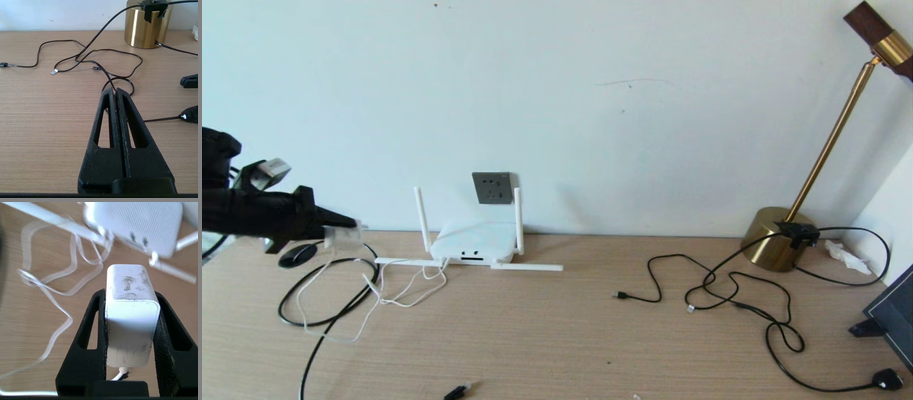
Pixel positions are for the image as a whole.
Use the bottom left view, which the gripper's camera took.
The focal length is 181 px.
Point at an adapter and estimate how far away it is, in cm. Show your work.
Pixel: (130, 313)
Edge pixels: (105, 316), (159, 316)
Size in pixels = 159 - 105 = 54 px
Actual size ≈ 2.9 cm
Distance = focal length * actual size / size in pixels = 181 * 2.9 / 54 = 9.7 cm
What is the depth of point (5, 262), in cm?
25.0
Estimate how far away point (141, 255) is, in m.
0.376
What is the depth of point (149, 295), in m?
0.096
